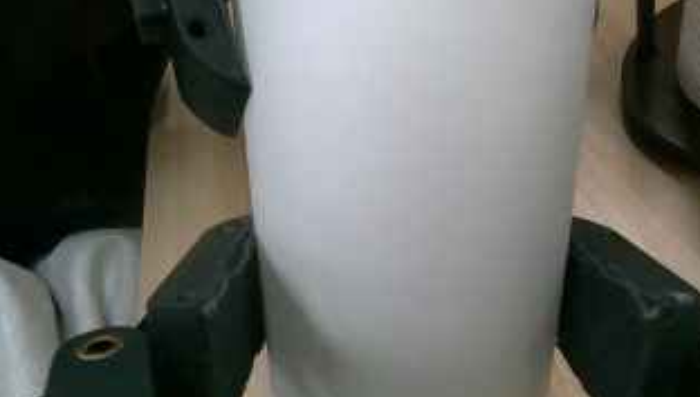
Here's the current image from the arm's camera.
Measured from the camera, the white wall at pixel (x=411, y=211) is 7 centimeters away.
Going straight from pixel (x=7, y=216) to the white wall at pixel (x=411, y=211) covers 34 centimeters.
As the crow flies, pixel (x=454, y=146) to pixel (x=68, y=373) is 6 centimeters.
Along the camera's viewing axis, pixel (x=526, y=339) is 8 centimeters out.
